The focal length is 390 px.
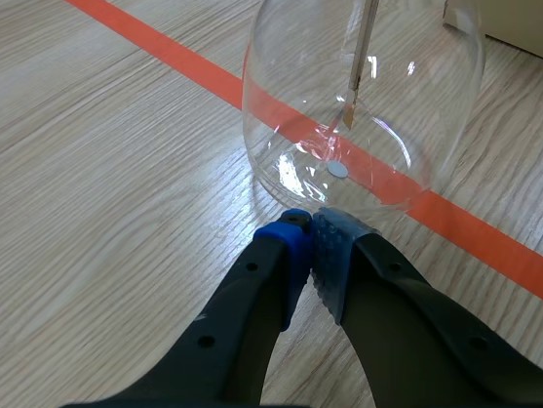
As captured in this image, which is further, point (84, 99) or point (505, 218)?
point (84, 99)

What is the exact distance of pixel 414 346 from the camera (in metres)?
0.088

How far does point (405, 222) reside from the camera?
0.178 meters

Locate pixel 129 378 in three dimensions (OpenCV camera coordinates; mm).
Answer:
(-54, 66, 144)

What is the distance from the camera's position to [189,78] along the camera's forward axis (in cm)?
24.0

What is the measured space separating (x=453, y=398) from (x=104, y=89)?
24.0 cm

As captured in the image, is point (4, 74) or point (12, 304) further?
point (4, 74)

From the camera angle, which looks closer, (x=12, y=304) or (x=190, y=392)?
(x=190, y=392)

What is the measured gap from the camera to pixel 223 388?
67mm

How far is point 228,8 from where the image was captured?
11.16 inches

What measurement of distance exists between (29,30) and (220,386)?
30.5cm

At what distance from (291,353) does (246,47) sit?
19.8cm

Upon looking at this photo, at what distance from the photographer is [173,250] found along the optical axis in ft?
0.571

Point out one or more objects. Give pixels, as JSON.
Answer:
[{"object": "thin rod", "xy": [364, 35]}, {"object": "flask", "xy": [358, 86]}]

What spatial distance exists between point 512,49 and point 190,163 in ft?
0.730

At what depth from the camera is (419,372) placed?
87 millimetres

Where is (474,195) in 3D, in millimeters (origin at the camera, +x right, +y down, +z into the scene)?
(100, -4, 185)

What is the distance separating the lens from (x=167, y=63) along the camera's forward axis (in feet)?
0.815
